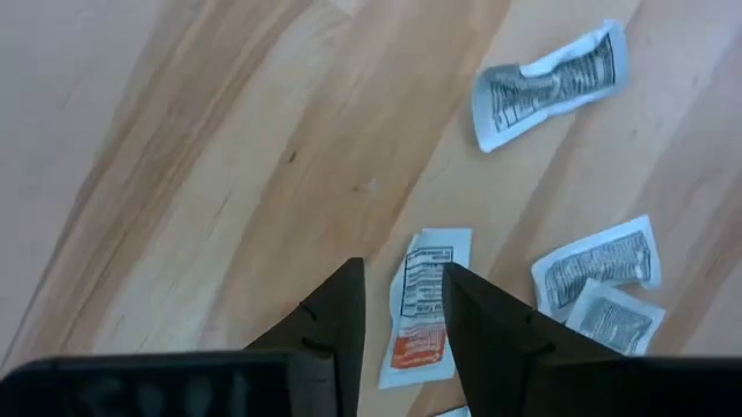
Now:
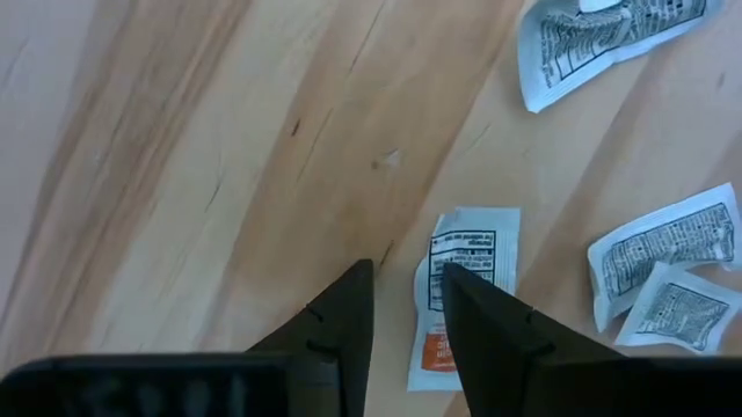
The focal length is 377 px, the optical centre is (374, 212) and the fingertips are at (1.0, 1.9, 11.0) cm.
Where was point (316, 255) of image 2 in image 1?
[304, 263]
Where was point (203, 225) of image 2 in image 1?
[210, 234]
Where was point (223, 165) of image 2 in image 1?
[230, 184]
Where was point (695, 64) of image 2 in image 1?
[612, 120]
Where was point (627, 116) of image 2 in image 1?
[562, 158]
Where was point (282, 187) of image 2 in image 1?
[278, 204]
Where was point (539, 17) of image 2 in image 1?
[489, 79]
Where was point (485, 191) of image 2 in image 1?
[446, 215]
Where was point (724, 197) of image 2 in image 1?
[642, 227]
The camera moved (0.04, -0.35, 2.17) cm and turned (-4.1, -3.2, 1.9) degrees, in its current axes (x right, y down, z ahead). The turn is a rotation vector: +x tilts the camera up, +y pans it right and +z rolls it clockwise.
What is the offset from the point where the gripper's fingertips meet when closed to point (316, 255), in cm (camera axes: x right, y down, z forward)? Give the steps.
Match in image 1: (304, 263)
Lens distortion: small
Without the rotation = (304, 263) rotated by (4.1, 3.2, -1.9) degrees = (327, 237)
Parallax in y = 237 - 255 = -18 px
Pixels from centre = 237 - 212 = 25 px
Depth = (focal length * move down - pixels from centre * move ahead) / parallax = (377 * (-0.35) - 25 * 2.17) / (-18) = (-131.95 - 54.25) / (-18) = -186.2 / (-18) = 10.3 cm
Right of the camera = (x - centre x) * depth / focal length = (316 - 374) * 10.3 / 377 = -1.6 cm
Down from the camera = (y - centre y) * depth / focal length = (255 - 212) * 10.3 / 377 = 1.2 cm
Offset = (right, down, depth) - fingertips = (-1.6, 1.2, 10.3) - (1.0, 1.9, 11.0) = (-2.6, -0.7, -0.7) cm
Between the fingers? maybe
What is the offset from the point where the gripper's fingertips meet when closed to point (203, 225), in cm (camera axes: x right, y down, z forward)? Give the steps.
Match in image 1: (210, 234)
Lens distortion: small
Without the rotation = (210, 234) rotated by (4.1, 3.2, -1.9) degrees = (235, 212)
Parallax in x = 235 - 203 = 32 px
Pixels from centre = 235 - 374 = -139 px
Depth = (focal length * move right - pixels from centre * move ahead) / parallax = (377 * 0.04 - (-139) * 2.17) / 32 = (15.08 - (-301.63)) / 32 = 316.71 / 32 = 9.9 cm
Right of the camera = (x - centre x) * depth / focal length = (203 - 374) * 9.9 / 377 = -4.5 cm
Down from the camera = (y - centre y) * depth / focal length = (225 - 212) * 9.9 / 377 = 0.3 cm
Offset = (right, down, depth) - fingertips = (-4.5, 0.3, 9.9) - (1.0, 1.9, 11.0) = (-5.5, -1.6, -1.1) cm
Between the fingers? no
